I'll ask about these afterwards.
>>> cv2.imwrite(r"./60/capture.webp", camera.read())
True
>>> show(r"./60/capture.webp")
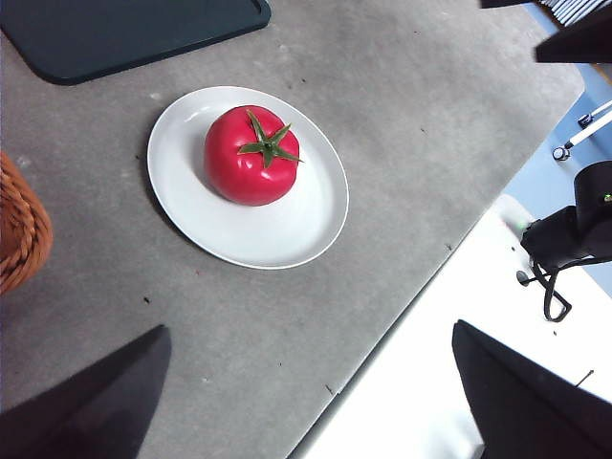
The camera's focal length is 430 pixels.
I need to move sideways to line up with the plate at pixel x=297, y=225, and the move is 0.016 m left.
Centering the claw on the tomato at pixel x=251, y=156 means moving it 0.052 m left and 0.004 m up.
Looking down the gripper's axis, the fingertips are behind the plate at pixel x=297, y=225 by 0.278 m.
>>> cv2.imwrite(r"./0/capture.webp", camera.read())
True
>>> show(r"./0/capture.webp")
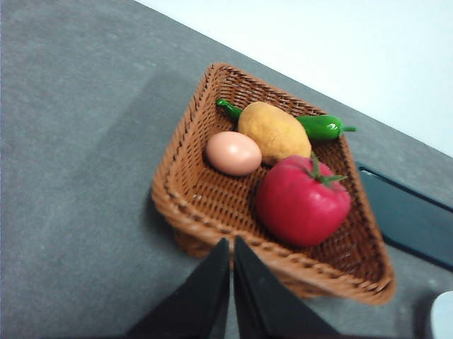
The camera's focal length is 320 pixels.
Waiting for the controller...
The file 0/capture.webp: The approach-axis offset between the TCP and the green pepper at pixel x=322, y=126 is 0.288 m.
